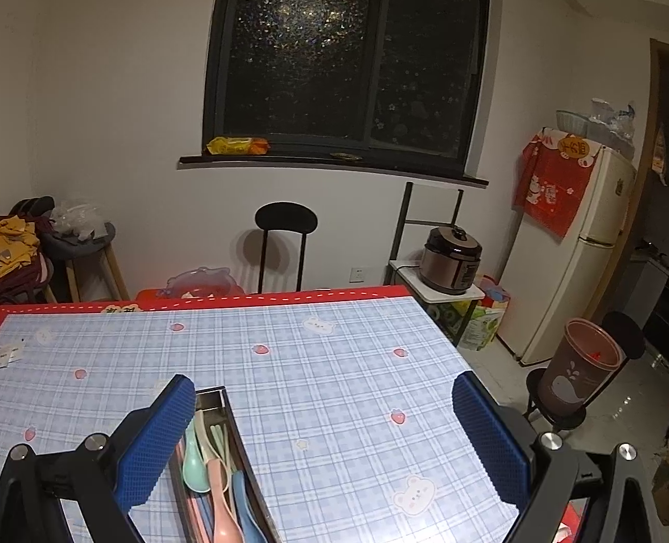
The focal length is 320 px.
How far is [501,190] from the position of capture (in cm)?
173.0

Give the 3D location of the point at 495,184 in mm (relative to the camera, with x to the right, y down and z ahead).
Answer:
(969, -530, 1690)

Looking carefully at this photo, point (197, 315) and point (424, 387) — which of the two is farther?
point (197, 315)

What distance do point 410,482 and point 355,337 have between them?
0.323 meters

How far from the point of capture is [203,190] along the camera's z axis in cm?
123.1

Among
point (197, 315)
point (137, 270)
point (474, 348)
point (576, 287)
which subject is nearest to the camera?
point (197, 315)

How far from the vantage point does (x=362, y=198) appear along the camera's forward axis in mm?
1485

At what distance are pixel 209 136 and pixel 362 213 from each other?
2.601 ft

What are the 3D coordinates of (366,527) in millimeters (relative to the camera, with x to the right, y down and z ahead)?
(45, 318, 301)

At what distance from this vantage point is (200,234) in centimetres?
131.4

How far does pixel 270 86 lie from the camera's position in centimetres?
120.3

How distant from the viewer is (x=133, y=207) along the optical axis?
114.6 cm

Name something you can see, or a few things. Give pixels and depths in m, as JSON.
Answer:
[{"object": "black chair", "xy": [287, 217], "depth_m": 1.215}, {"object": "fridge", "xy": [567, 251], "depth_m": 1.367}, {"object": "green spoon", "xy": [193, 468], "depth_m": 0.319}, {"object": "long steel tray", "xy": [267, 517], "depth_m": 0.271}, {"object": "pink spoon", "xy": [227, 535], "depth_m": 0.248}]

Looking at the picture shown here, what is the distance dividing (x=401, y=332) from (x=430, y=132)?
1328 millimetres

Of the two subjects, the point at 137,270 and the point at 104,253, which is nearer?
the point at 104,253

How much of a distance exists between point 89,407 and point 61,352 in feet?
0.557

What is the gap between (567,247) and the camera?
1.363 metres

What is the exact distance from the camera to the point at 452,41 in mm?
1305
